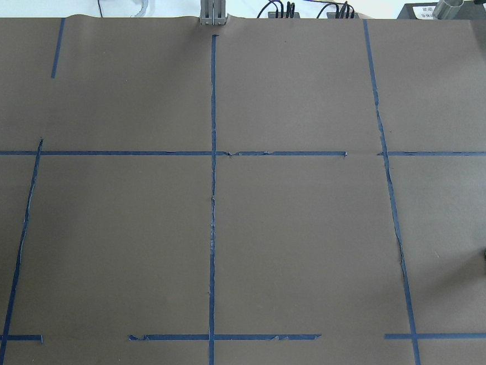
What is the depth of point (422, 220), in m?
0.845
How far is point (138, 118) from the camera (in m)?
0.931
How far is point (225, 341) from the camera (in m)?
0.757
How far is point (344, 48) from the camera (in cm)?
101.2
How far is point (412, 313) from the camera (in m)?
0.777
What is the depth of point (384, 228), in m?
0.835
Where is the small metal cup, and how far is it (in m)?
(445, 10), 1.074 m
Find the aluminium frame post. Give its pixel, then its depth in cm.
(212, 12), 99.0 cm
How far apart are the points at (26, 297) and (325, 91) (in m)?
0.827
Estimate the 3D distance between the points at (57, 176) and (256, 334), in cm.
55.5
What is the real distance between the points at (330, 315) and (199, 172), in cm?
41.4
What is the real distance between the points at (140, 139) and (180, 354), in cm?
48.2
